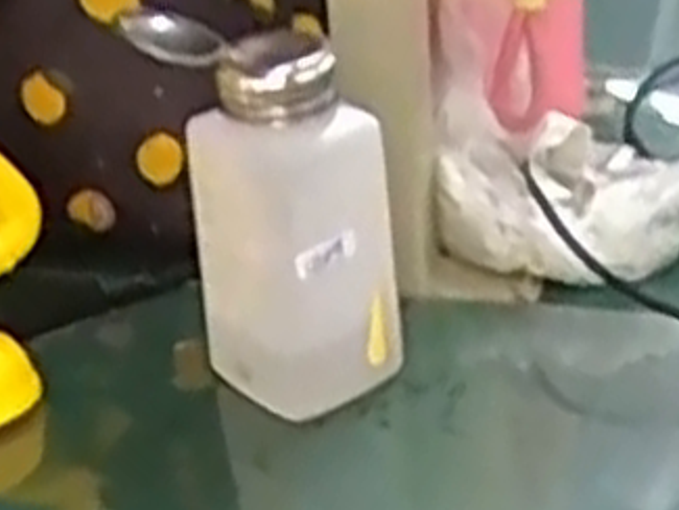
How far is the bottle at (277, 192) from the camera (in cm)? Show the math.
Edge pixels: (186, 17), (298, 422)
True size: about 14.2 cm
Apparent size = sqrt((298 - 186)^2 + (422 - 17)^2) = 420 px
Focal length: about 1520 px
Depth = focal length * true size / apparent size = 1520 * 14.2 / 420 = 51.4 cm
